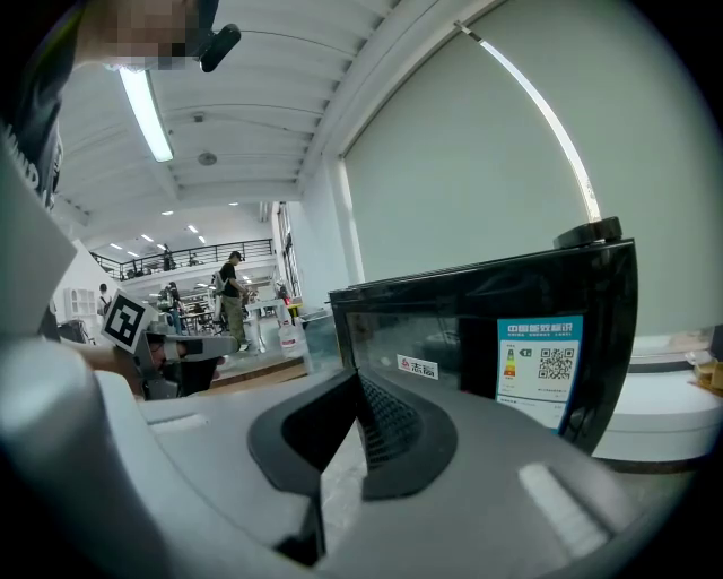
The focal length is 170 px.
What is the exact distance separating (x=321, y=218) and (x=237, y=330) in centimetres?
253.0

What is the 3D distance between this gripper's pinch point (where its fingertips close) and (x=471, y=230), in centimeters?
116.5

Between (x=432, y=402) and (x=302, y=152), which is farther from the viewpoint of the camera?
(x=302, y=152)

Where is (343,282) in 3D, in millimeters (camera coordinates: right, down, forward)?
(-176, -34, 1949)

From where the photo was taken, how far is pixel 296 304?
10.880 ft

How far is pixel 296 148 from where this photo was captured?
1.99m

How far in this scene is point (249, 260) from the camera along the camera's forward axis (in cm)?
422.4

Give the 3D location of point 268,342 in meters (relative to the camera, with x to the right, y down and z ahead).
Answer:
(-1.734, 1.087, 2.947)

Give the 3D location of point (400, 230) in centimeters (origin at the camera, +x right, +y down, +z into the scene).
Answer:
(35.4, -47.3, 140.8)

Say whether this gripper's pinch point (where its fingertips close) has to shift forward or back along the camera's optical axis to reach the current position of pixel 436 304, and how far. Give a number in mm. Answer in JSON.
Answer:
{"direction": "forward", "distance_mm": 80}

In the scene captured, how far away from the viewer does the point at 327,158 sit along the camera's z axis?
187.3 cm

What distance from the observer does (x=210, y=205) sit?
2.11 metres

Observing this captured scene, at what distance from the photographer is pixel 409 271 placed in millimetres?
1413

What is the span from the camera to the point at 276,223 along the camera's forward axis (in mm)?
4279

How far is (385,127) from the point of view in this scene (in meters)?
1.28

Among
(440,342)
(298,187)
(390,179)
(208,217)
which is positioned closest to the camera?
(440,342)

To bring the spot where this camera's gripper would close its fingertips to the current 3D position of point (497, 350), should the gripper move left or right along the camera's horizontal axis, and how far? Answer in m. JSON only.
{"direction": "right", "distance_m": 0.144}

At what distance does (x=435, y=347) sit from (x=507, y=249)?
38.97 inches

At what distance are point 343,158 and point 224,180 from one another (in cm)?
198.1

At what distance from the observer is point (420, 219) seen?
123.1 cm

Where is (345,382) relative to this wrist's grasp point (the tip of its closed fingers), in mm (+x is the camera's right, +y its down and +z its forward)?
(-1, 2, -19)

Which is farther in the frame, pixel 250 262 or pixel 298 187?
pixel 250 262

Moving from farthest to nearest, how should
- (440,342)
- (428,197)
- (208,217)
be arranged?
(208,217), (428,197), (440,342)

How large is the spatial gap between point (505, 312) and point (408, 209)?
1.36m

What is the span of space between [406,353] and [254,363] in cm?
290.6

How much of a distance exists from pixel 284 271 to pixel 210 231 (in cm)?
248.1
